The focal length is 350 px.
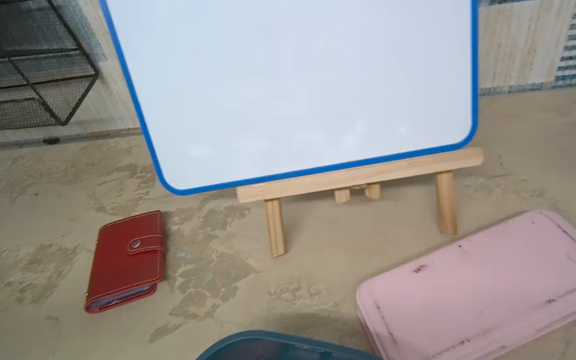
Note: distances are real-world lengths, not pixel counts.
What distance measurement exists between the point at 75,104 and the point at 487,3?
60.7 cm

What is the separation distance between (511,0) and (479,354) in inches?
17.11

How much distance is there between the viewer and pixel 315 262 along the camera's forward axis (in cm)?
36.2

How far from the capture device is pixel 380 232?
1.216 ft

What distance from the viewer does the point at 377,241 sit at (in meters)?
0.36

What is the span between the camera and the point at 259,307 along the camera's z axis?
0.34 meters

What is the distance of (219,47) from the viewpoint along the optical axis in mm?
311

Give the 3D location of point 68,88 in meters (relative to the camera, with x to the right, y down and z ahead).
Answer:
(-0.348, -0.135, 0.607)

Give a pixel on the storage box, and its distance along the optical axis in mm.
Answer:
(288, 346), 242 mm

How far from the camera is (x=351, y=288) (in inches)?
12.99

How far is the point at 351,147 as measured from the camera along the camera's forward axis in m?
0.32

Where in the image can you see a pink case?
(488, 289)

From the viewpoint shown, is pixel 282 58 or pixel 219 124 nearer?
pixel 282 58

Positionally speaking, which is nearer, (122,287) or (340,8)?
(340,8)

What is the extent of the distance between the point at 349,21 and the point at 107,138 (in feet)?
1.71

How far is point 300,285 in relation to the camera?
346 millimetres

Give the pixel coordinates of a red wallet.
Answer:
[126,259]

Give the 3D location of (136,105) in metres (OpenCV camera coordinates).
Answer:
(-0.135, -0.062, 0.335)

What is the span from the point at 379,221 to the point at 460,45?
17.9 centimetres

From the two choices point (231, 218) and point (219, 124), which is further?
point (231, 218)
